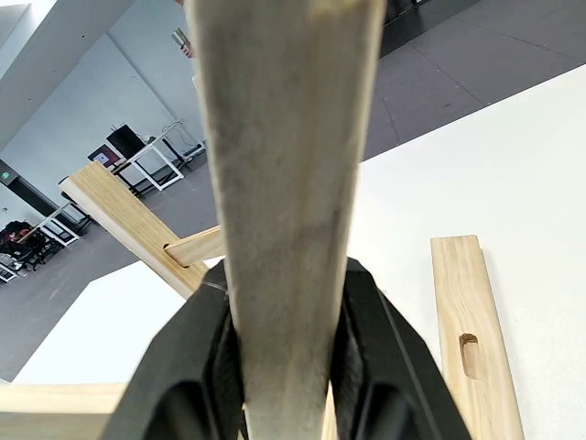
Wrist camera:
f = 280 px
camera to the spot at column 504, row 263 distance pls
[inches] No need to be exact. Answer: 9 inches
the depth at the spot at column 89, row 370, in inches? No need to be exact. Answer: 18 inches
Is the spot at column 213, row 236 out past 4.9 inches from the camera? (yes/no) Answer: yes
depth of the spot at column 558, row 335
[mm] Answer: 173 millimetres
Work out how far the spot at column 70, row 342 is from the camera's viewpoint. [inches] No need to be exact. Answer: 23 inches
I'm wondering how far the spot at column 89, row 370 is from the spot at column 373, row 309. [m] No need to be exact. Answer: 0.56 metres
